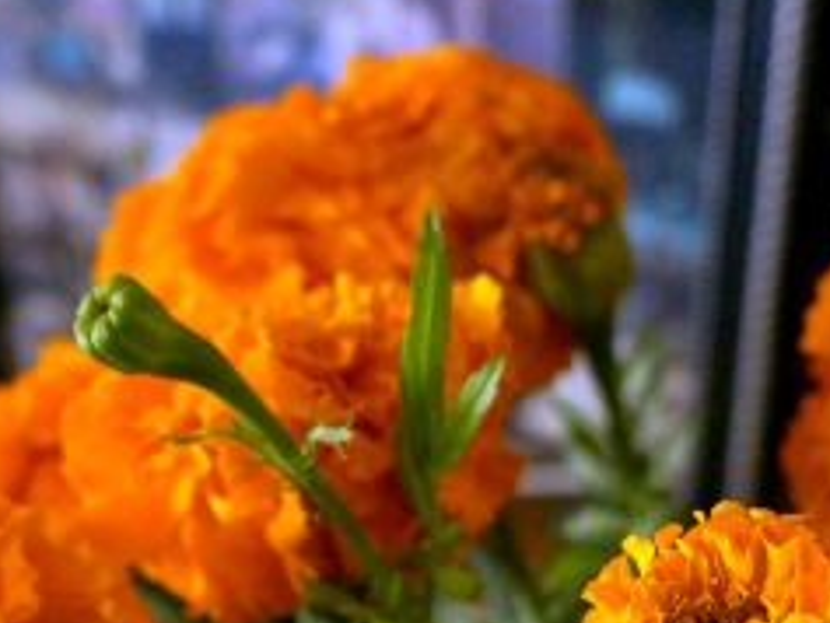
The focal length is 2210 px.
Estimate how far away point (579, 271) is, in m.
0.343
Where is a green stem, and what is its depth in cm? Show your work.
Pixel: (204, 365)
Edge pixels: (96, 288), (397, 575)
Span in pixels = √((397 - 96)² + (575 - 288)²) = 416 px
True span ≈ 5.4 cm
Distance = focal length × true span / span in pixels = 2210 × 5.4 / 416 = 28.7 cm
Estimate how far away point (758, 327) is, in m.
0.580
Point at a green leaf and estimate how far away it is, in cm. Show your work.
Pixel: (425, 369)
Edge pixels: (418, 516), (432, 211)
Span in pixels = √((432 - 418)² + (516 - 211)²) = 305 px
True span ≈ 4.1 cm
Distance = focal length × true span / span in pixels = 2210 × 4.1 / 305 = 29.7 cm
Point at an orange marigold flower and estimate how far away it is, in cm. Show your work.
Pixel: (376, 190)
Edge pixels: (103, 239), (614, 162)
Span in pixels = √((614 - 103)² + (239 - 162)²) = 517 px
True span ≈ 7.8 cm
Distance = focal length × true span / span in pixels = 2210 × 7.8 / 517 = 33.3 cm
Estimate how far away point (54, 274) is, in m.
0.703
